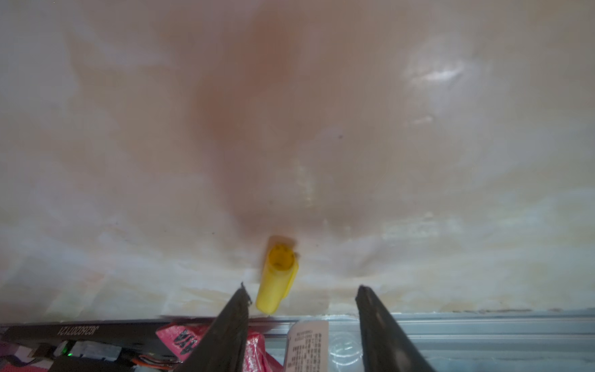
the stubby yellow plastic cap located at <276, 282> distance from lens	95 mm
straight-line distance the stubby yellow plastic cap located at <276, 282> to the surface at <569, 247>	106 mm
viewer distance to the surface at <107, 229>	95 mm
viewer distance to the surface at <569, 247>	79 mm
